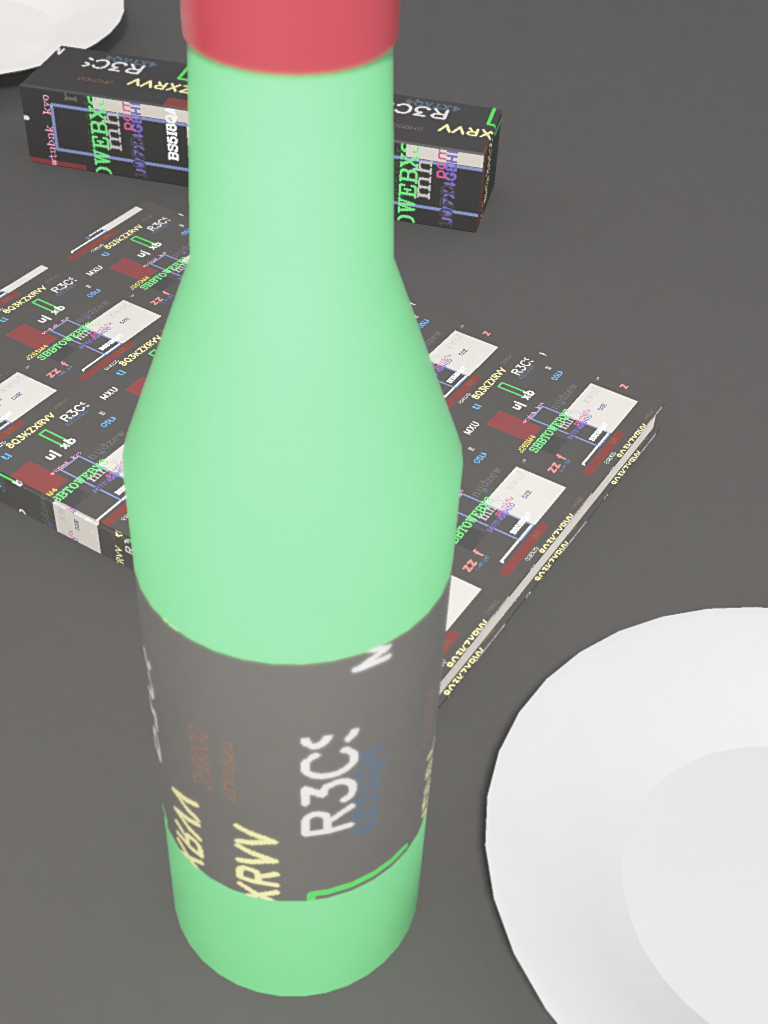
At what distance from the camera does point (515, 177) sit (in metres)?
0.600

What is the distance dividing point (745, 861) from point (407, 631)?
5.74 inches

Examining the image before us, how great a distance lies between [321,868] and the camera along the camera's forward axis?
0.274 metres

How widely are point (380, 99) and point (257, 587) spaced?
3.13 inches

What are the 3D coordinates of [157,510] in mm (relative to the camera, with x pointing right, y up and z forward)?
(-37, 0, 221)

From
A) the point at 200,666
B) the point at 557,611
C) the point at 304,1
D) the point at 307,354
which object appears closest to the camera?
the point at 304,1

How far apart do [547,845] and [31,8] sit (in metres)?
0.563

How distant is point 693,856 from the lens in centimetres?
33.5

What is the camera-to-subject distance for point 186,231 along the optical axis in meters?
0.530

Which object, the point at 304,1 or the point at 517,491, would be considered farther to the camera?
the point at 517,491

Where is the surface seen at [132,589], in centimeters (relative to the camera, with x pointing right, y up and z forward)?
(-7.5, -2.3, 40.2)

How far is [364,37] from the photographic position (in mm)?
176

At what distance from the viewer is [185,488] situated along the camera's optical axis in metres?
0.215

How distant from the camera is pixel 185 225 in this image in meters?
0.534

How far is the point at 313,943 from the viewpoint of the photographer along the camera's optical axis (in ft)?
0.963

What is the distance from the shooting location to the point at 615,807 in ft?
1.124

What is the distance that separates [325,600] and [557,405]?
25.0 cm

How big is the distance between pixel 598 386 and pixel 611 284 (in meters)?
0.088

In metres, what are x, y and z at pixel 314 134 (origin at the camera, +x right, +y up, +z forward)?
(-0.009, 0.051, 0.182)

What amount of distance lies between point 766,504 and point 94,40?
16.06 inches

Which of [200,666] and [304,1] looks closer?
[304,1]

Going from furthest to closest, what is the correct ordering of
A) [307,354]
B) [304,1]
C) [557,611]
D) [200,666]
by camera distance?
[557,611]
[200,666]
[307,354]
[304,1]
